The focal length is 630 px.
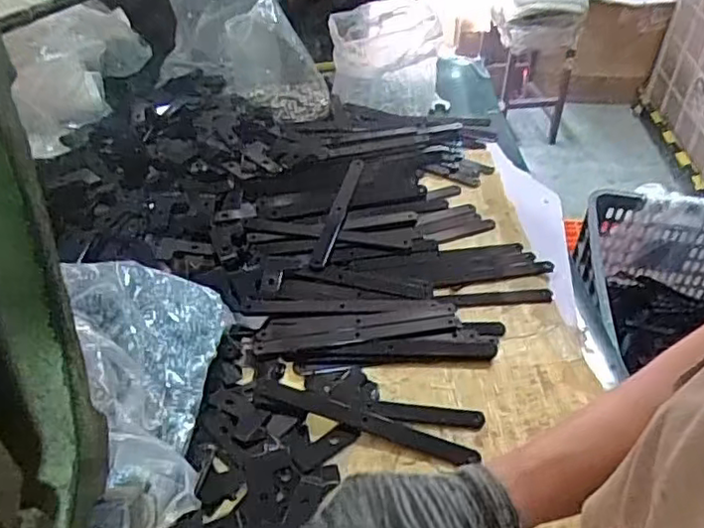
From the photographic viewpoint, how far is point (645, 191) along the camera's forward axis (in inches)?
56.51

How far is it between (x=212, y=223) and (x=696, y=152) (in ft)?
7.296

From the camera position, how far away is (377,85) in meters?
0.945

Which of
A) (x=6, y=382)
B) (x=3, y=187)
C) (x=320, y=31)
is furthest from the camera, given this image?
(x=320, y=31)

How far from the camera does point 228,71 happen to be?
994 mm

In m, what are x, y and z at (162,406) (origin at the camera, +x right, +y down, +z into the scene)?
(-0.155, 0.116, 0.517)

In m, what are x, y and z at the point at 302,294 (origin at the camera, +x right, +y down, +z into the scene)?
(-0.053, 0.032, 0.669)

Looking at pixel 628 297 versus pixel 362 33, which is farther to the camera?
pixel 628 297

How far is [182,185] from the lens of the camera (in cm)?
79.9

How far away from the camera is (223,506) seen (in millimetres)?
492

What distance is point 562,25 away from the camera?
234.8 centimetres

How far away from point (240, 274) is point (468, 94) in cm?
57.5

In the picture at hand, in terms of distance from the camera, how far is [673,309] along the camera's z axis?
5.092 feet

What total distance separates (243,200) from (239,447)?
34.7 cm

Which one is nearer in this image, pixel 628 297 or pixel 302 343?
pixel 302 343

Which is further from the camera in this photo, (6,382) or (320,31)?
(320,31)

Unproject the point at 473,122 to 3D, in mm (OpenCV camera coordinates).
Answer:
(180, -211, 936)

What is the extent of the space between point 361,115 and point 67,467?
31.33 inches

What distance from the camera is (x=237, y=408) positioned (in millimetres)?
554

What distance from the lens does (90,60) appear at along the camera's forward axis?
93.6 centimetres

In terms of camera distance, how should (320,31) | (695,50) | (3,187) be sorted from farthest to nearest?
1. (695,50)
2. (320,31)
3. (3,187)

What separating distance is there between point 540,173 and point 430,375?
2152 millimetres

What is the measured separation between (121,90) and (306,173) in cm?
41.7
